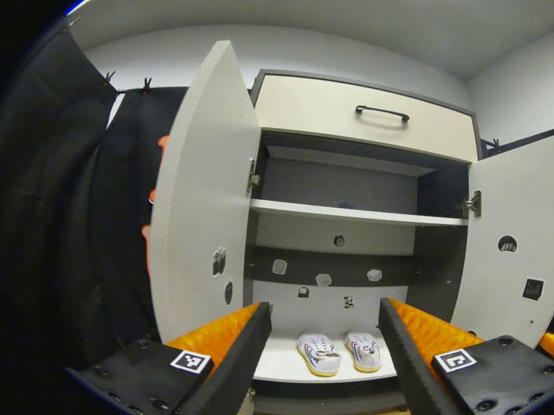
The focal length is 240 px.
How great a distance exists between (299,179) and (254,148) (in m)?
0.268

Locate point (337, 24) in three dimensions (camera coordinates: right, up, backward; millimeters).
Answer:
(304, 1346, -1010)

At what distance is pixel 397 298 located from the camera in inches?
25.02

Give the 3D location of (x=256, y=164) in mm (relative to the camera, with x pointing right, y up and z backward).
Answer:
(-43, 97, -455)

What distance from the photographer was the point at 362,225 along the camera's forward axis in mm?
674

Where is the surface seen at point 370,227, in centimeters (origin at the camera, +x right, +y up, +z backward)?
(28.5, -7.4, -67.1)

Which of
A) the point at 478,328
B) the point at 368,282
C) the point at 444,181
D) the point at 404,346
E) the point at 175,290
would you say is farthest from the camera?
the point at 368,282

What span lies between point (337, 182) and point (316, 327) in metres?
0.530

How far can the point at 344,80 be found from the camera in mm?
384

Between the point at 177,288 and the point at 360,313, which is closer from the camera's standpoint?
the point at 177,288

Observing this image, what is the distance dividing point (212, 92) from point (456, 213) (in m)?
0.550

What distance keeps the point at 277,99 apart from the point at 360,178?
373mm

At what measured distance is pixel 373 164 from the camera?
54.2cm

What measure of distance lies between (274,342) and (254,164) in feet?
1.953

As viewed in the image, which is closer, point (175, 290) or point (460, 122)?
point (175, 290)

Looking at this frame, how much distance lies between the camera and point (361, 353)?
43.7 centimetres

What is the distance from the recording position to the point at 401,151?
1.260 ft

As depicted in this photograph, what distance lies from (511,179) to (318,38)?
1.388 meters

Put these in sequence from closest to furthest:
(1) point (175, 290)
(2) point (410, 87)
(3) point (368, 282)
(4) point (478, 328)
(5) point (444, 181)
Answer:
(1) point (175, 290), (4) point (478, 328), (5) point (444, 181), (3) point (368, 282), (2) point (410, 87)

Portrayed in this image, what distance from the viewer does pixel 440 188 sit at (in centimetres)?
49.4

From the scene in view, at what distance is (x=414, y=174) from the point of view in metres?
0.591

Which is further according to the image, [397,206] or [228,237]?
[397,206]

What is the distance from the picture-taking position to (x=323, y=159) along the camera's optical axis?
1.901 feet
